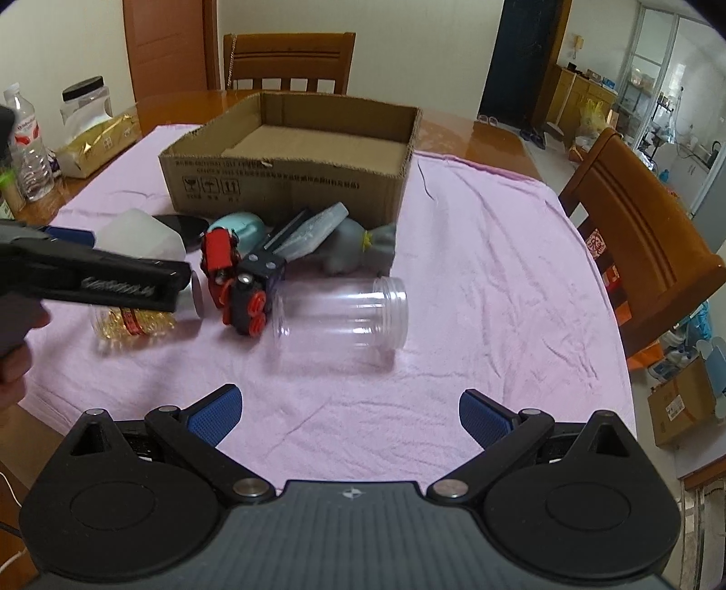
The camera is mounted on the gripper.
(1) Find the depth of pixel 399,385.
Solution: about 241 mm
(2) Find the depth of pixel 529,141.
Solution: about 2723 mm
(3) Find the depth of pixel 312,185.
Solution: about 287 mm
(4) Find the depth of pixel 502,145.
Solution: about 556 mm
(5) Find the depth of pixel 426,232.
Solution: about 351 mm
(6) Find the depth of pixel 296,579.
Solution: about 35 mm
